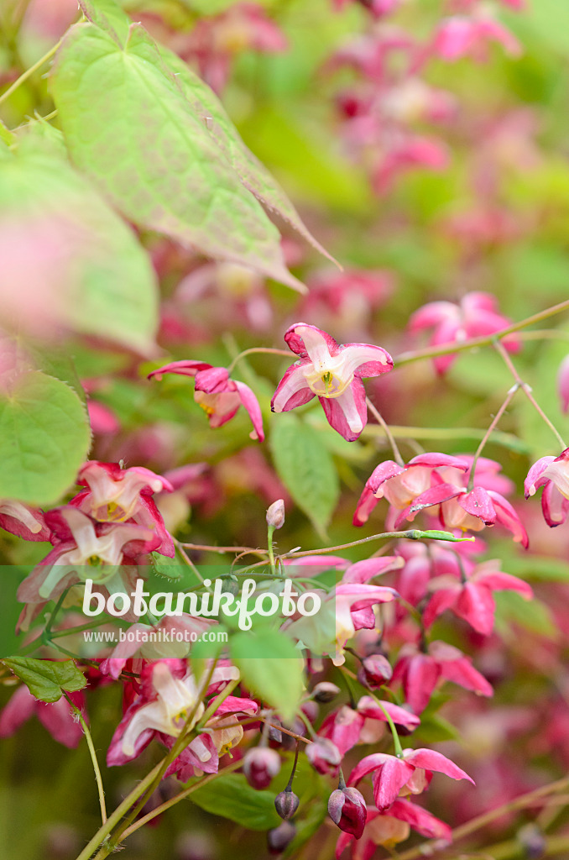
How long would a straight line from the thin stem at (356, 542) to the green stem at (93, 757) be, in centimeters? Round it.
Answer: 6 cm
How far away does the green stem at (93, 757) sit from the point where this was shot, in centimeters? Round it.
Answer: 19 cm
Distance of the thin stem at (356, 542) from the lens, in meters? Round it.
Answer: 0.19 m
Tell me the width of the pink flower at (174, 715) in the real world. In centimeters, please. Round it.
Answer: 2 cm
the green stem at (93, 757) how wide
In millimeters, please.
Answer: 1 mm
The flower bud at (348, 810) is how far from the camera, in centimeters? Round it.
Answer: 18 cm
